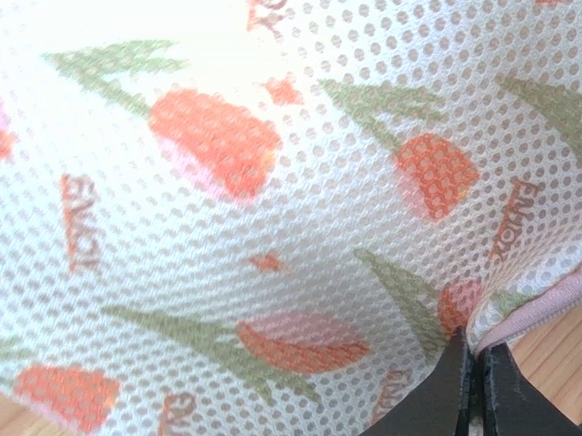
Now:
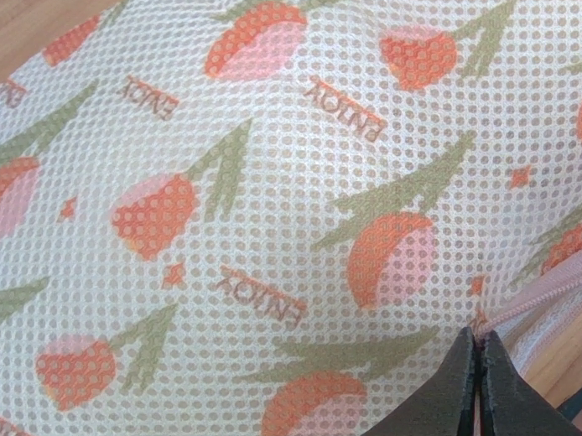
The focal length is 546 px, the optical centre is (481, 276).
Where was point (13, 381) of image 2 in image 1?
out of view
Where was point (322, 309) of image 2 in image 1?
out of view
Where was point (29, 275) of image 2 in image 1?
out of view
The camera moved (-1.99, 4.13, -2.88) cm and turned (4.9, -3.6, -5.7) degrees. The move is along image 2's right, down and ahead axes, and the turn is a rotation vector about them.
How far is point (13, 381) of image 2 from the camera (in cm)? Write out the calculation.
In image 1: out of view, so can't triangulate
Depth by eye ≈ 13.7 cm
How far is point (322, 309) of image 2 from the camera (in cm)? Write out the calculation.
In image 1: out of view, so can't triangulate
Depth by eye ≈ 14.3 cm
